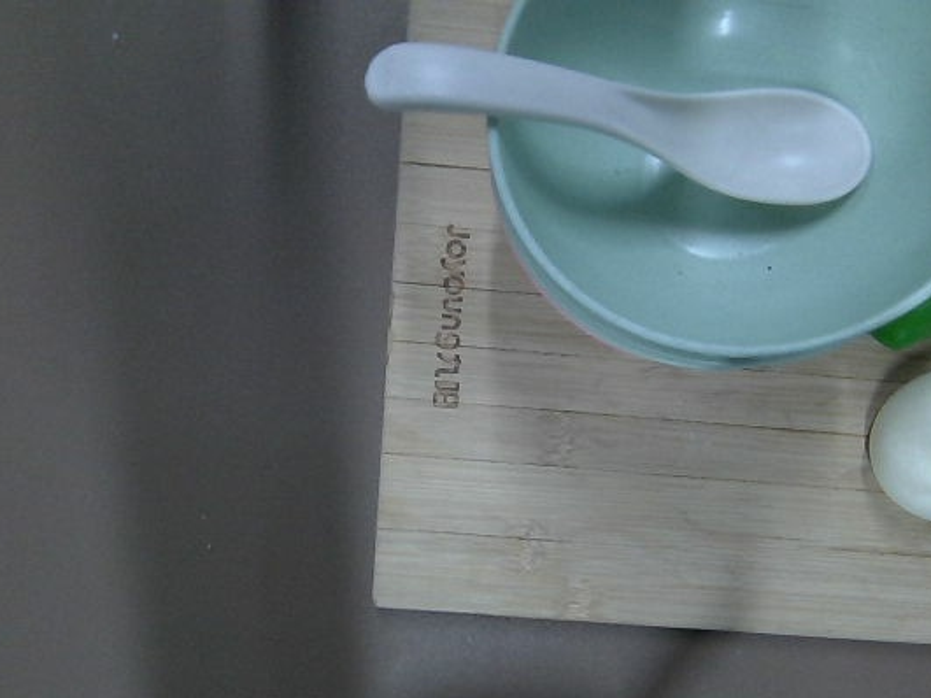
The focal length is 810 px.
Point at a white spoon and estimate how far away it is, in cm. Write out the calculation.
Location: (760, 144)
Endpoints: (367, 92), (869, 157)
Span in the image = √((869 - 367)² + (157 - 92)²) = 506 px
True span ≈ 15.0 cm
Distance from the camera = focal length · true span / span in the image = 810 · 15.0 / 506 = 24.0 cm
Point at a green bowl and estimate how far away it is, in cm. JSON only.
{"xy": [682, 272], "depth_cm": 25.5}
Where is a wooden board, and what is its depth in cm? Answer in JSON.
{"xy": [596, 483], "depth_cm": 32.5}
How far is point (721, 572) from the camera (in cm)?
33.1
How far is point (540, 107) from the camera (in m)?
0.215
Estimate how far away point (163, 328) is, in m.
0.324
